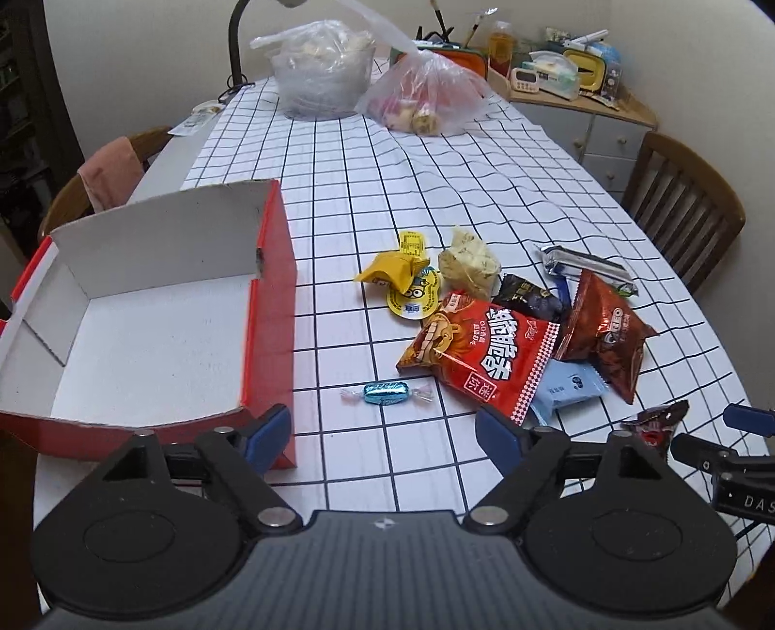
Operator: Someone wants to drag the red chip bag at pixel (493, 353) to the red box at pixel (154, 311). Do they drag it right or left in the picture?
Options: right | left
Robot: left
Operator: To sit in the horizontal centre of the image, should the light blue packet move right or left?
Options: left | right
Robot: left
Operator: if the fingers only open to 0.2 m, is the red chip bag at pixel (493, 353) too wide for them?
Options: Yes | No
Robot: No
